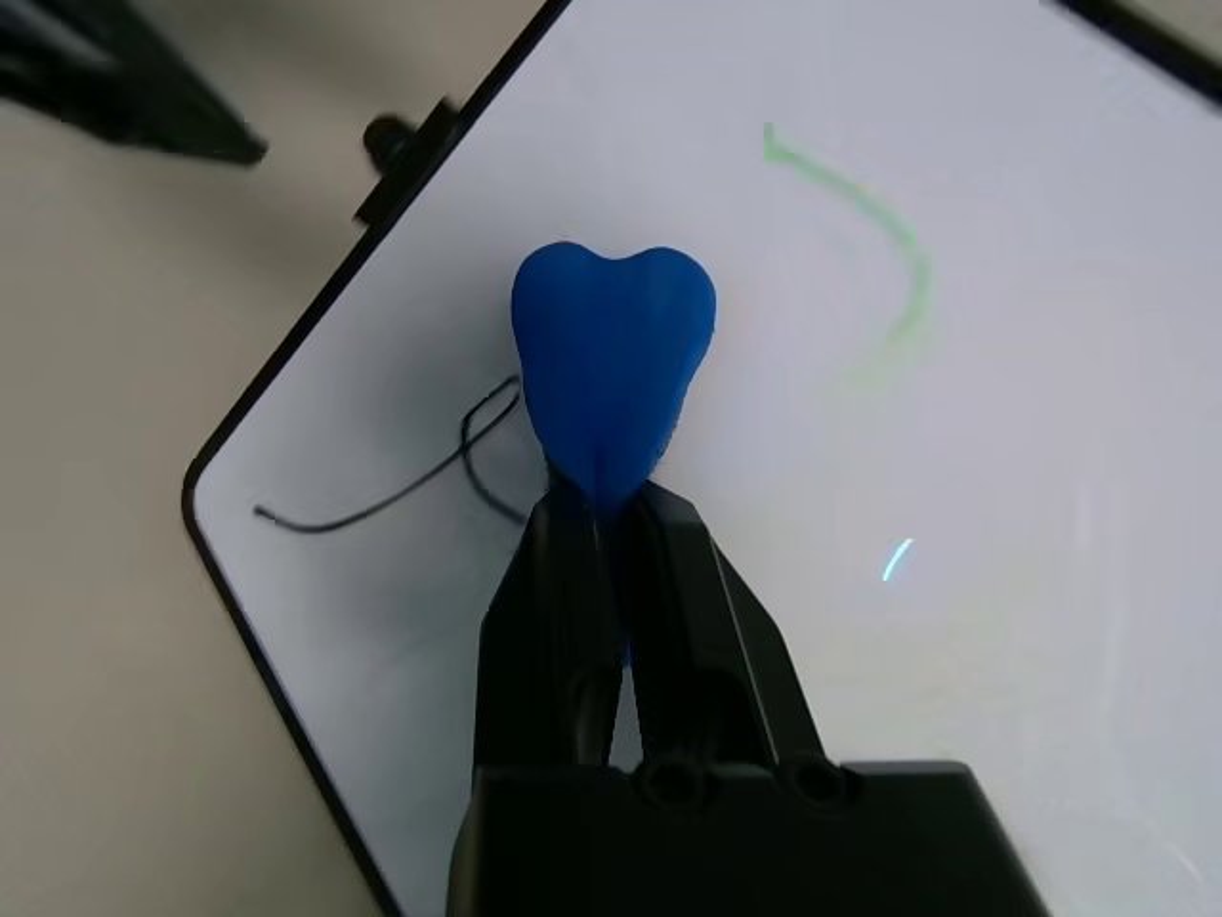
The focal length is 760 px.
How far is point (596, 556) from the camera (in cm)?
10.2
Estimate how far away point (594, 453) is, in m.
0.120
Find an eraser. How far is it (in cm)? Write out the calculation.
Position in the image: (613, 363)
Edges: (605, 514), (615, 259)
Apparent size = sqrt((615 - 605)^2 + (514 - 259)^2) = 255 px
Physical size: about 4.1 cm
Depth = focal length * physical size / apparent size = 760 * 4.1 / 255 = 12.2 cm
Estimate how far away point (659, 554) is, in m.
0.103
